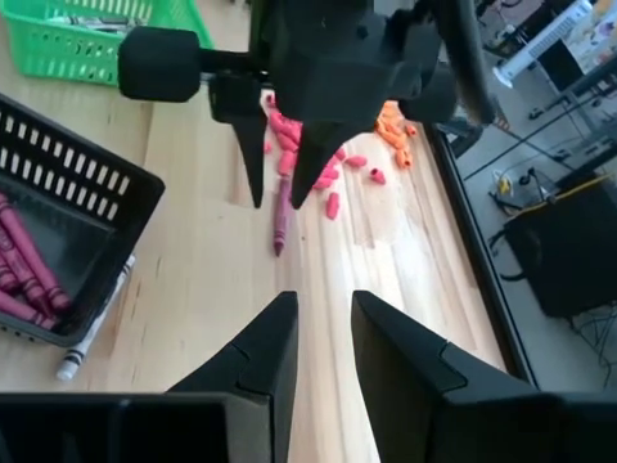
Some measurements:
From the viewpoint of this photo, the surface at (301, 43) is 17 cm away.
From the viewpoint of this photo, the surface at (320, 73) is 17 cm away.
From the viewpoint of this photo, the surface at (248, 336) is 8 cm away.
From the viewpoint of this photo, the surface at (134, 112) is 34 cm away.
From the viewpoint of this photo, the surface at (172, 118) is 36 cm away.
